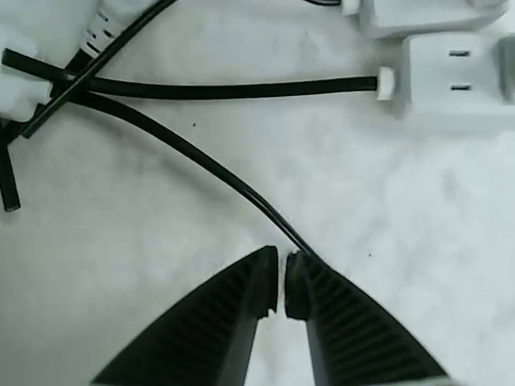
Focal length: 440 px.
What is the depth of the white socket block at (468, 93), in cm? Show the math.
Physical size ≈ 3.4 cm
Edges: (468, 133), (469, 32)
Size in the image = √((469 − 468)² + (133 − 32)²) = 101 px
Depth = focal length × physical size / size in the image = 440 × 3.4 / 101 = 14.8 cm
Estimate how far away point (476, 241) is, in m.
0.173
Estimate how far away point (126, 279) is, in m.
0.178
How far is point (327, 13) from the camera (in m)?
0.167
